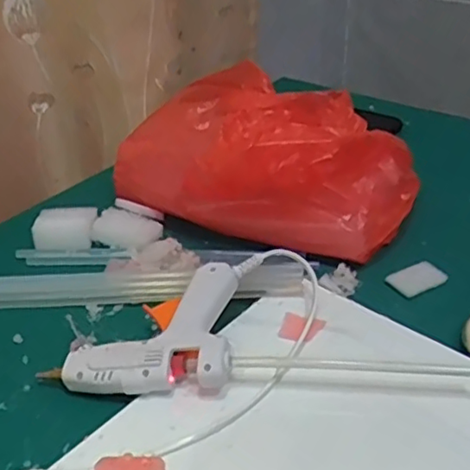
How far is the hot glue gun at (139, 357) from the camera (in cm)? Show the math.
Endpoints: (66, 389), (237, 278)
True span ~ 15.2 cm
Span in the image = sqrt((237 - 66)**2 + (389 - 278)**2) = 204 px
Focal length ~ 620 px
Distance from the camera = focal length * true span / span in the image = 620 * 15.2 / 204 = 46.2 cm
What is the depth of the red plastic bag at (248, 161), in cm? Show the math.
Endpoints: (143, 120), (414, 205)
True span ~ 27.1 cm
Span in the image = sqrt((414 - 143)**2 + (205 - 120)**2) = 284 px
Distance from the camera = focal length * true span / span in the image = 620 * 27.1 / 284 = 59.2 cm
